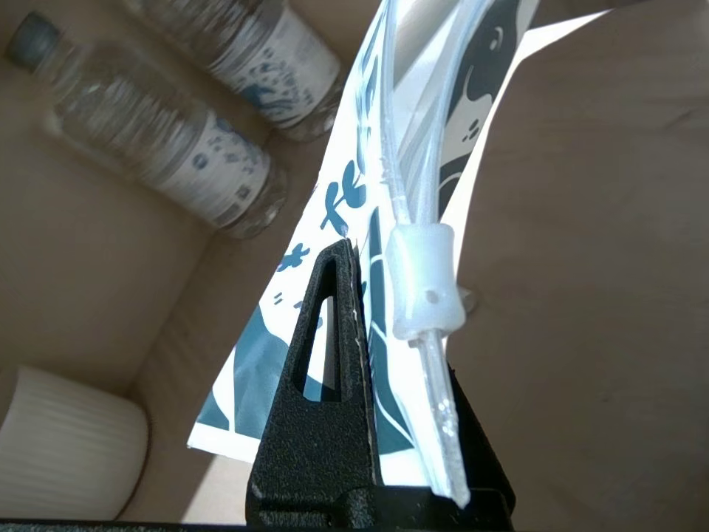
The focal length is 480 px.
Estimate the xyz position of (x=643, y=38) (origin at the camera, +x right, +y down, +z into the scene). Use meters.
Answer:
(0.130, -0.103, 0.229)

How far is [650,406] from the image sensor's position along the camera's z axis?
16.3 centimetres

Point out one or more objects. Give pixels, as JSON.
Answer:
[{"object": "bag", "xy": [335, 200]}, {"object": "translucent zip slider", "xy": [426, 285]}]

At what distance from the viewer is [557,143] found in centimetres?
23.0

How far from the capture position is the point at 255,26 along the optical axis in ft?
1.00

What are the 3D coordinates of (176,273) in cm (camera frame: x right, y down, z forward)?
(-15.2, 0.7, 39.7)

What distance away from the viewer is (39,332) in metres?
0.33

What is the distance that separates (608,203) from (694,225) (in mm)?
30

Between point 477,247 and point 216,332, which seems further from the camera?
point 216,332

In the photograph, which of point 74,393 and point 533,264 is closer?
point 533,264

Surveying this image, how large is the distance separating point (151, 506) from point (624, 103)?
0.34m

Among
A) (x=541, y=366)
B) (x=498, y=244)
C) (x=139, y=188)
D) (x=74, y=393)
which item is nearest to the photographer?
(x=541, y=366)

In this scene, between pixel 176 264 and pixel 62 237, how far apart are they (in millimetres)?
90

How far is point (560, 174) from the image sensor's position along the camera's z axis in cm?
22.2

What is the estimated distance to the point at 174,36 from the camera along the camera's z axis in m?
0.31

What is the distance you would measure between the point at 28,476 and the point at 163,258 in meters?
0.18

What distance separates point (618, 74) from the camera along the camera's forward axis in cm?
22.7

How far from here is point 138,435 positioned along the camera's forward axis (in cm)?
32.0
